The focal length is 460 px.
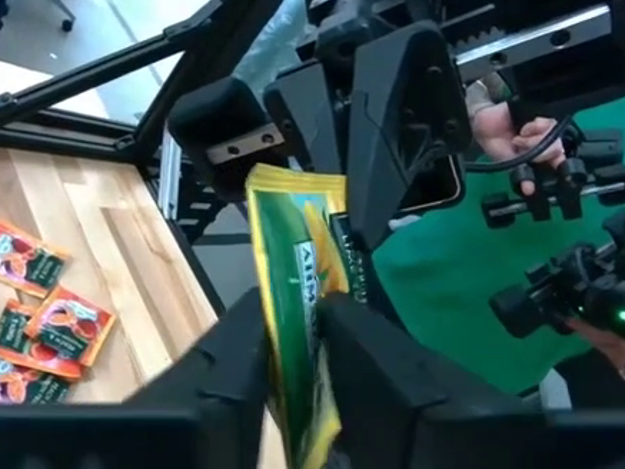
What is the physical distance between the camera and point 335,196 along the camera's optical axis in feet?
0.458

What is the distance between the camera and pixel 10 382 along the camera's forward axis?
13.47 inches

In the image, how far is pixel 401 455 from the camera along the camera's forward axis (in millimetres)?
64

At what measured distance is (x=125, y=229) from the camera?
559 mm

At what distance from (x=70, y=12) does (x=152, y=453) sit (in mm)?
3217

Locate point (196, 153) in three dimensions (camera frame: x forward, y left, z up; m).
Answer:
(0.231, 0.059, 0.041)

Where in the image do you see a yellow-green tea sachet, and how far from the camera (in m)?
[299, 308], 0.096 m

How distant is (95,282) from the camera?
0.474 metres

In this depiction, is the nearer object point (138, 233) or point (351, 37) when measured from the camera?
point (351, 37)

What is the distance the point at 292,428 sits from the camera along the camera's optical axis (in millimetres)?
87

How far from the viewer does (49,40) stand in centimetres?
222.4

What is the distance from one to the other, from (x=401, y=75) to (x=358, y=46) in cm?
3.3

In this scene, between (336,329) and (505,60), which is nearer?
(336,329)

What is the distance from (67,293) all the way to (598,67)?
0.448 metres

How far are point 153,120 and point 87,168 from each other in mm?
111

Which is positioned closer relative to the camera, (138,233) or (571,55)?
(571,55)

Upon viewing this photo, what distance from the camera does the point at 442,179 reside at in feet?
0.802

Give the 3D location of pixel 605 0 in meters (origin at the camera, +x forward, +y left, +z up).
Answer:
(0.168, -0.099, 0.080)
